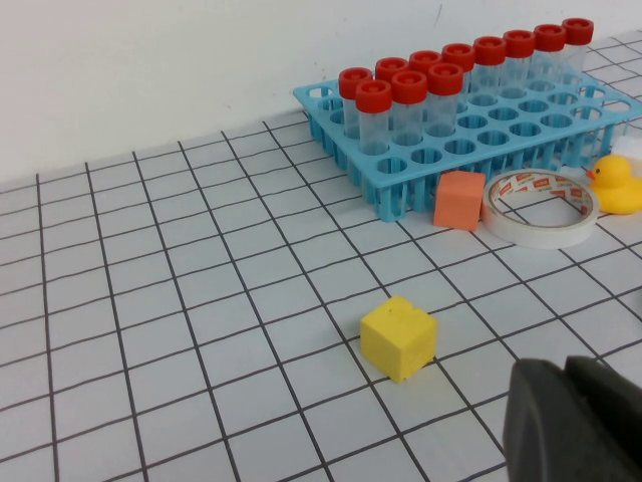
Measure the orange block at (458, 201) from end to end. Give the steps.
True size ≈ 4.9 cm
Edges: (454, 228), (463, 170)
Apparent size = √((463 - 454)² + (228 - 170)²) = 59 px
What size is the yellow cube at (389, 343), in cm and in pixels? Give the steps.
True size ≈ 5.0 cm
Edges: (368, 360), (429, 315)
Apparent size = √((429 - 368)² + (360 - 315)²) = 76 px
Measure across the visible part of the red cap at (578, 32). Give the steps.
True size ≈ 2.4 cm
Edges: (567, 32), (592, 32)
Apparent size = 592 - 567 = 25 px
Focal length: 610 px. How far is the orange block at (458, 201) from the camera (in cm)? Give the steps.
Distance = focal length · true size / apparent size = 610 · 4.9 / 59 = 50.7 cm
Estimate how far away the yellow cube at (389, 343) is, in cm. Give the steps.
Distance = focal length · true size / apparent size = 610 · 5.0 / 76 = 40.1 cm
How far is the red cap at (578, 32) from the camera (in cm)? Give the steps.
Distance = focal length · true size / apparent size = 610 · 2.4 / 25 = 58.6 cm
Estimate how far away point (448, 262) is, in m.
0.483
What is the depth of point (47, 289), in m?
0.478
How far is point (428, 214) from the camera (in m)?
0.535
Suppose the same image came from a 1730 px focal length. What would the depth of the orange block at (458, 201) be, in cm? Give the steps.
Distance = focal length · true size / apparent size = 1730 · 4.9 / 59 = 143.7 cm
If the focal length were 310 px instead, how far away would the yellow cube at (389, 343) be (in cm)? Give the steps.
Distance = focal length · true size / apparent size = 310 · 5.0 / 76 = 20.4 cm
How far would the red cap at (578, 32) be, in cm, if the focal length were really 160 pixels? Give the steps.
Distance = focal length · true size / apparent size = 160 · 2.4 / 25 = 15.4 cm
